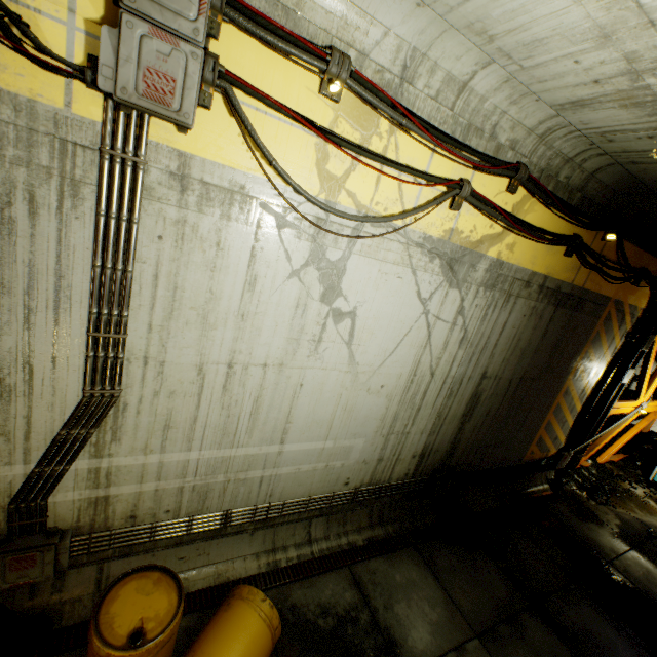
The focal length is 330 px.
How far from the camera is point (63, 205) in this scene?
8.85 feet

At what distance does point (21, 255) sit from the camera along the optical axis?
2701mm

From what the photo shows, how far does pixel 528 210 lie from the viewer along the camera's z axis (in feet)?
16.5

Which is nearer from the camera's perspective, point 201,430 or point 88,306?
point 88,306

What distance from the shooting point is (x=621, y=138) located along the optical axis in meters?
4.16

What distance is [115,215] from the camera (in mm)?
2846

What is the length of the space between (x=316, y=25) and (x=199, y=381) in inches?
146

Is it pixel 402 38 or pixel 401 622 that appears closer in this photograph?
pixel 402 38

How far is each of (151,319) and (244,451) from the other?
2200 mm

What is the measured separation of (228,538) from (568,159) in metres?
7.59

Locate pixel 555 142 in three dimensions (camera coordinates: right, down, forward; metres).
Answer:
(3.15, -2.58, 4.55)

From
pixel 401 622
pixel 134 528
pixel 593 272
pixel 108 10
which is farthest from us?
pixel 593 272

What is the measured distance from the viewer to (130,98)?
97.5 inches

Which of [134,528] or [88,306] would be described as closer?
[88,306]

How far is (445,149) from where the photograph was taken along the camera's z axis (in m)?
3.91

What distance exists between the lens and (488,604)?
5.54 meters

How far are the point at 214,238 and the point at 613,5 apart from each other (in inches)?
143

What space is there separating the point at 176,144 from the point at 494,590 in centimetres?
811

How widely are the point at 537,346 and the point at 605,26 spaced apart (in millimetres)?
5316

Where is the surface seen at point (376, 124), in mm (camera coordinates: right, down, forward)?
(515, -2197, 3541)

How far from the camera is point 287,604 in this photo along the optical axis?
4.69 m

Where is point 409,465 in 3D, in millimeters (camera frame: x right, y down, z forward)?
(1549, 2633, 6312)

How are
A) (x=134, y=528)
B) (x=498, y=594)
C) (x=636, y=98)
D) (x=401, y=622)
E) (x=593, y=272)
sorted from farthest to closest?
(x=593, y=272)
(x=498, y=594)
(x=401, y=622)
(x=134, y=528)
(x=636, y=98)
